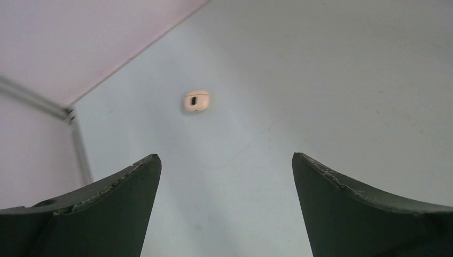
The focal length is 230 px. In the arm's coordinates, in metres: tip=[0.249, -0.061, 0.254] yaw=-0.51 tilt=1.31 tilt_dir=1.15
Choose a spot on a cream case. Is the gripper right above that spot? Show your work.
Cream case: pixel (195, 101)
Going straight down, the gripper lands at: (278, 202)
Gap right in the picture ≈ -0.146 m
Gap up in the picture ≈ 0.203 m
Picture right, in the arm's axes = (cos(yaw), sin(yaw)) = (cos(-0.51), sin(-0.51)) = (0.873, -0.488)
Picture up, in the arm's axes = (-sin(yaw), cos(yaw)) = (0.488, 0.873)
Move = gap right × picture right + gap up × picture up = -0.146 × (0.873, -0.488) + 0.203 × (0.488, 0.873) = (-0.028, 0.248) m
Target = tip + move = (0.249, -0.061) + (-0.028, 0.248) = (0.221, 0.187) m
Distance to move = √((-0.028)² + 0.248²) = 0.250 m
Lined up (within 0.02 m)? 0.250 ≥ 0.02, so no
